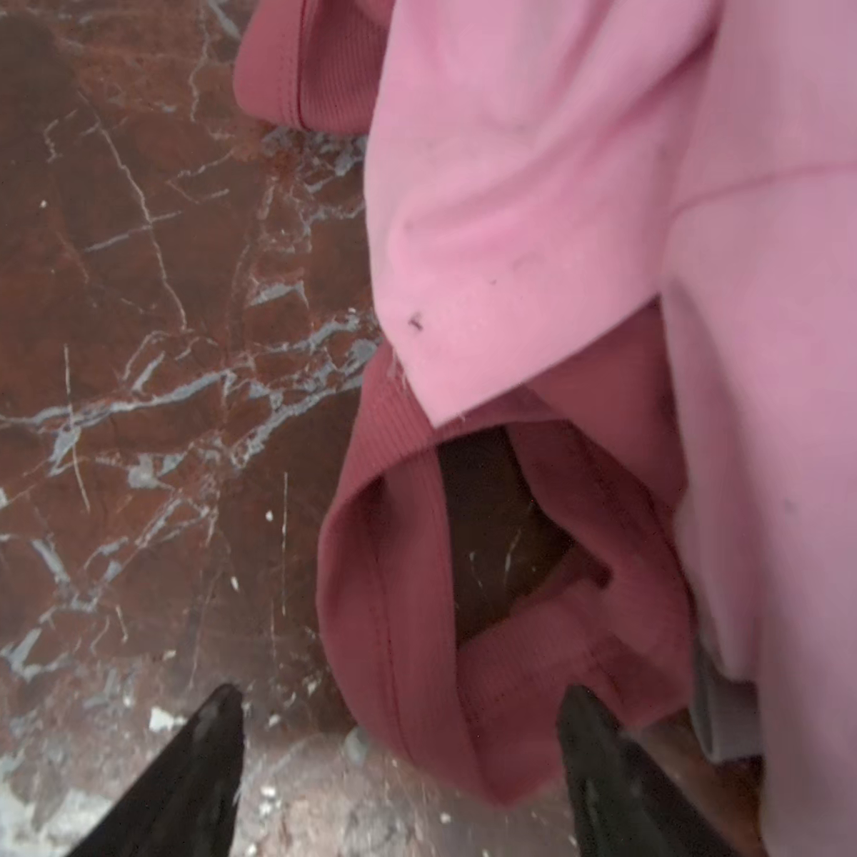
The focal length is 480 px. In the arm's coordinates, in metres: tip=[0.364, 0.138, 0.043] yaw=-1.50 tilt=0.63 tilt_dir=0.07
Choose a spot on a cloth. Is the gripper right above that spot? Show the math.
Cloth: pixel (825, 171)
Spot straight below the gripper: (390, 671)
Error right in the image ≈ 0.062 m
Error up in the image ≈ 0.079 m
Image right, in the arm's axes = (cos(yaw), sin(yaw)) = (cos(-1.50), sin(-1.50)) = (0.071, -0.997)
Image up, in the arm's axes = (-sin(yaw), cos(yaw)) = (0.997, 0.071)
Move = error right · image right + error up · image up = 0.062 · (0.071, -0.997) + 0.079 · (0.997, 0.071) = (0.083, -0.056) m
New position = tip + move = (0.364, 0.138) + (0.083, -0.056) = (0.447, 0.082) m
Length of the move = √(0.083² + (-0.056)²) = 0.100 m
Lined up (within 0.02 m)? 0.100 ≥ 0.02, so no
